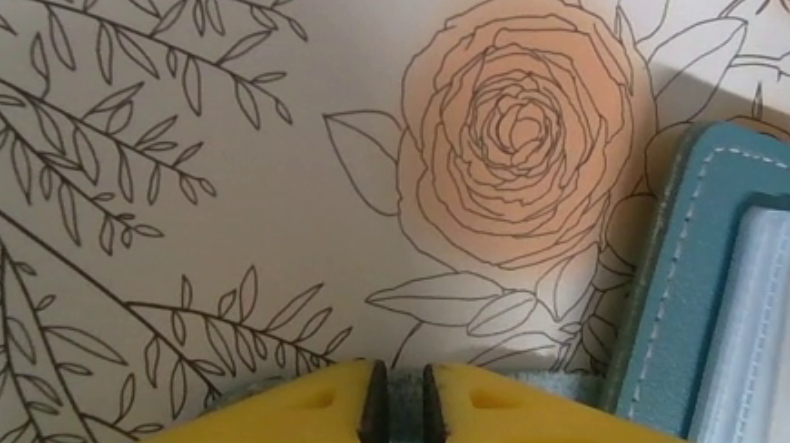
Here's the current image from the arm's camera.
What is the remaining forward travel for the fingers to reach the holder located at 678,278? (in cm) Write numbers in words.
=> one centimetre
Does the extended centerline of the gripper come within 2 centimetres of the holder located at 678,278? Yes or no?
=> no
